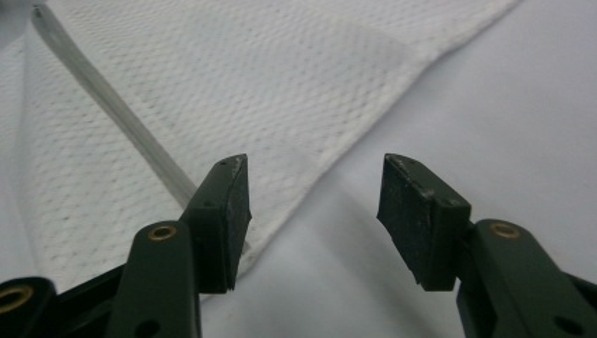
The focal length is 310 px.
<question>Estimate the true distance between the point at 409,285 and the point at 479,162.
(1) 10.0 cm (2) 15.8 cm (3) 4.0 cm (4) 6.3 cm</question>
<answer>4</answer>
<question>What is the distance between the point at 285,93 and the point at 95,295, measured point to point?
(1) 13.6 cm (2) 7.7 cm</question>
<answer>1</answer>
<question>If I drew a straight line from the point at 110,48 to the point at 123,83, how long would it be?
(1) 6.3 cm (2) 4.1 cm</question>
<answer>2</answer>
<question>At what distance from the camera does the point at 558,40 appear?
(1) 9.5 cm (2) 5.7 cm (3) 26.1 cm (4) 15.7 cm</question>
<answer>4</answer>
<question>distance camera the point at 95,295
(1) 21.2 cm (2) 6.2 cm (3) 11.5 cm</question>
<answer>2</answer>
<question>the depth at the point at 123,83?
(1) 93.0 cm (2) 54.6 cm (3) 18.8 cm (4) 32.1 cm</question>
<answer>3</answer>
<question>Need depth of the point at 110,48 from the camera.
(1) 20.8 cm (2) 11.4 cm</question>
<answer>1</answer>
